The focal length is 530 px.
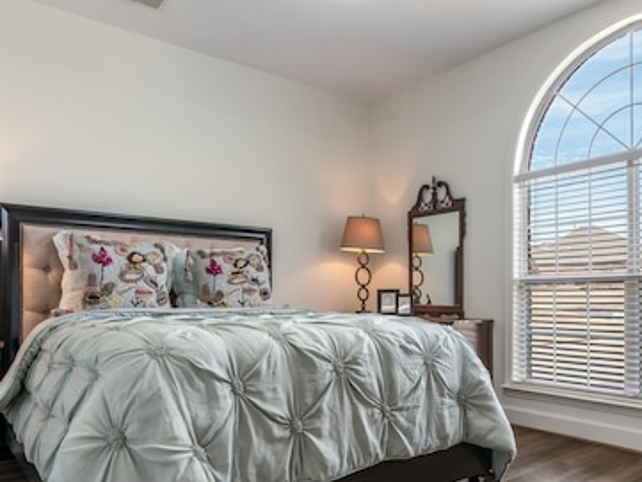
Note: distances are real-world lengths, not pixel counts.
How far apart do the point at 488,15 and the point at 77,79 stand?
9.03 feet

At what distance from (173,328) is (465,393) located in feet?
4.12

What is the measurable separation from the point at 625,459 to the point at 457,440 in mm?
1330

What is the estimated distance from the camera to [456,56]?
13.8 ft

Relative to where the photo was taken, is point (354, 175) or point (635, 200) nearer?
point (635, 200)

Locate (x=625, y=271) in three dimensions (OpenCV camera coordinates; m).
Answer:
(1.92, 0.19, 3.08)

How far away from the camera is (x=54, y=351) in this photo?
2273mm

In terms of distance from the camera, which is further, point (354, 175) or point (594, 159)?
point (354, 175)

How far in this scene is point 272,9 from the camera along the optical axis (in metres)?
3.69

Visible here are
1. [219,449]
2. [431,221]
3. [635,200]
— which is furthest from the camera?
[431,221]

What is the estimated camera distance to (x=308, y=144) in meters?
4.88

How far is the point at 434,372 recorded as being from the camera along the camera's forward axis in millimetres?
2146

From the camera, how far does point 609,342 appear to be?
312 cm

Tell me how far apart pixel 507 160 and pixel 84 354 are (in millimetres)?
3102

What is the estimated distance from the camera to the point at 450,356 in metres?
2.23

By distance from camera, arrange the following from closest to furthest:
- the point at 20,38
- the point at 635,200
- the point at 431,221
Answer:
the point at 635,200, the point at 20,38, the point at 431,221

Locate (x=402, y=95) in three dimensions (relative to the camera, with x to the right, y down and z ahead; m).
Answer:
(0.78, -1.32, 4.94)

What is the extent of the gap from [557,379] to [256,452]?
2.57 m

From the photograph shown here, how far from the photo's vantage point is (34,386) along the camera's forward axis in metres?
2.37

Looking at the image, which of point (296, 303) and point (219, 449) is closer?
point (219, 449)

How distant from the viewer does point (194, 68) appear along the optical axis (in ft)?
14.3

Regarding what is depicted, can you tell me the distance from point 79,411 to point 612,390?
297 centimetres

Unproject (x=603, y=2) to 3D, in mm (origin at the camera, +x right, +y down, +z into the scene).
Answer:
(1820, -1520, 3321)
